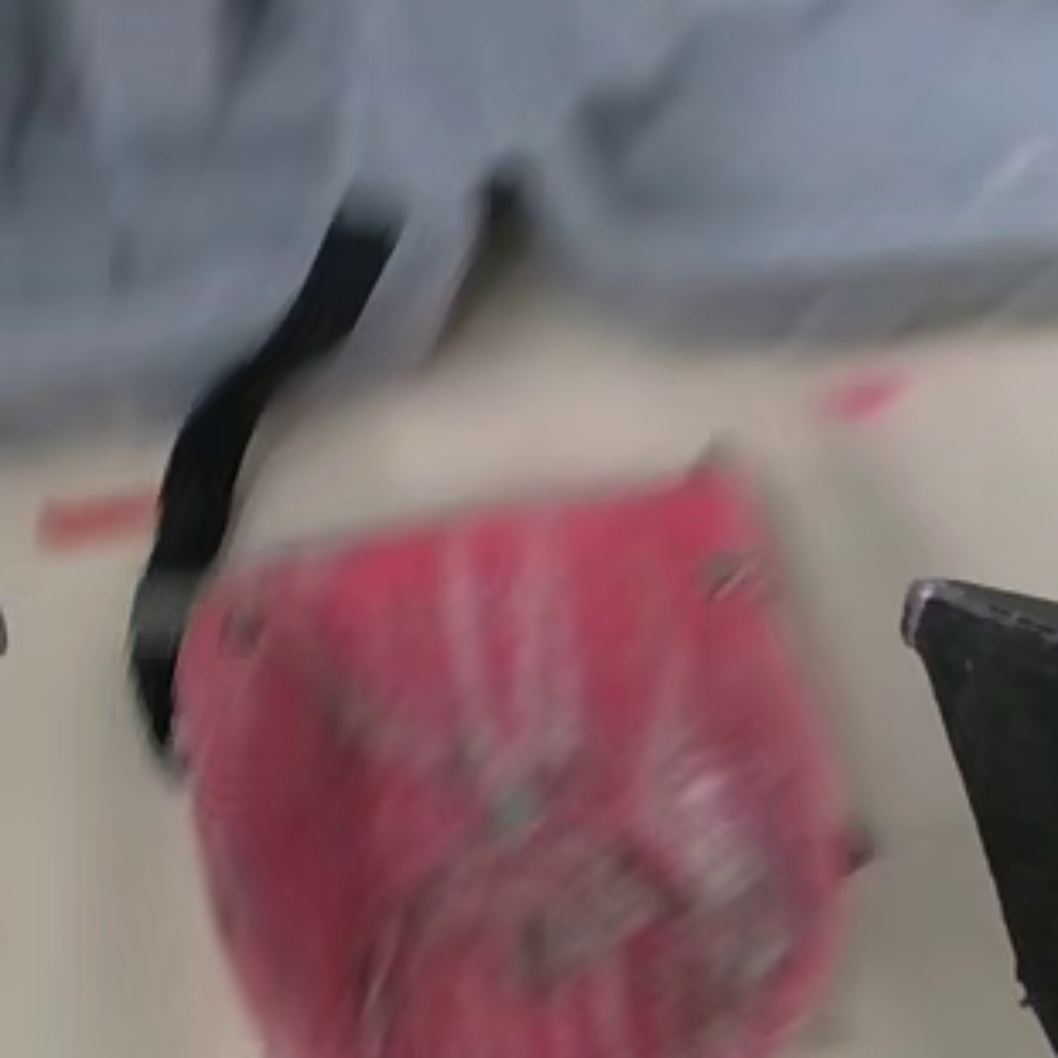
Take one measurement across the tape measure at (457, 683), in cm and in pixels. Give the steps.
Actual size ≈ 5.7 cm
Edge pixels: (178, 770), (774, 586)
Apparent size = √((774 − 178)² + (770 − 586)²) = 624 px
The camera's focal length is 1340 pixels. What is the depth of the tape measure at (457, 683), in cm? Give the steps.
Depth = focal length × actual size / apparent size = 1340 × 5.7 / 624 = 12.2 cm
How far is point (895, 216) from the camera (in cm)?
14.5
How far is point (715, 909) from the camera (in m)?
0.109
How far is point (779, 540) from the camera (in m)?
0.143
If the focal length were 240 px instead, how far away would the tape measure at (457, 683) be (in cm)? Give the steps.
Depth = focal length × actual size / apparent size = 240 × 5.7 / 624 = 2.2 cm
